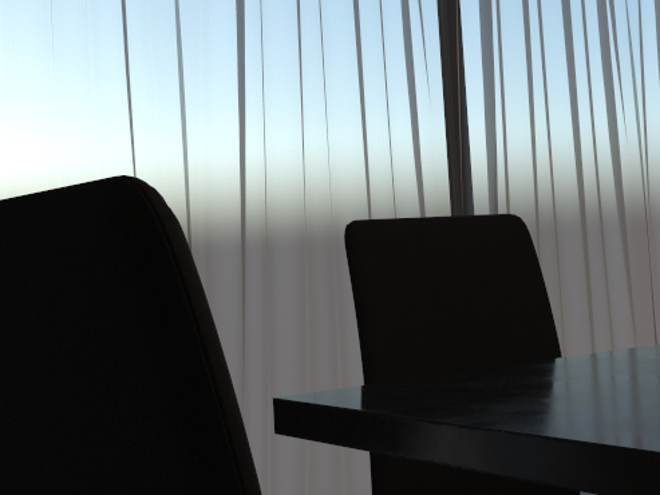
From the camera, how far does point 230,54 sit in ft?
11.5

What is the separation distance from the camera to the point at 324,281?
3.74 meters

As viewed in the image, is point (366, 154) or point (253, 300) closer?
point (253, 300)

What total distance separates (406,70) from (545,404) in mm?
2898

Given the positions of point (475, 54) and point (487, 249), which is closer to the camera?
point (487, 249)

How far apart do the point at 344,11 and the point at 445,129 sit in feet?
1.92

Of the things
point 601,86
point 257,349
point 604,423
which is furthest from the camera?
point 601,86

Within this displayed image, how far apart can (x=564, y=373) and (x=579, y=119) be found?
325 centimetres

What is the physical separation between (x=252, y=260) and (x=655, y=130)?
214cm

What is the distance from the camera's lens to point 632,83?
479 cm

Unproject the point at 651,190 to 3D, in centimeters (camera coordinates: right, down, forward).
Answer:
(134, -24, 490)

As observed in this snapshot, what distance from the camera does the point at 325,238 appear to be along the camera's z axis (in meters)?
3.74

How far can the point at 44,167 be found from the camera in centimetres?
312

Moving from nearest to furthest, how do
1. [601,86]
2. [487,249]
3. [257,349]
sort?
[487,249] < [257,349] < [601,86]

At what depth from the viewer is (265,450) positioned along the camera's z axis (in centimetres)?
356

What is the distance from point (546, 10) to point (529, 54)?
289 millimetres

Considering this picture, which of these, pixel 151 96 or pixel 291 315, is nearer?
pixel 151 96

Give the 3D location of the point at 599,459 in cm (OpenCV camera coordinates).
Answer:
(21, 16, 93)

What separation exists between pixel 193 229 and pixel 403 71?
39.1 inches

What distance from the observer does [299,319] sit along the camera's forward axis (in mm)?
3638

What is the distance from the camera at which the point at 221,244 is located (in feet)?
11.5

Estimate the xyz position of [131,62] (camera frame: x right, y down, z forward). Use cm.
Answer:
(-57, -53, 336)

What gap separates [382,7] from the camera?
3.98 m
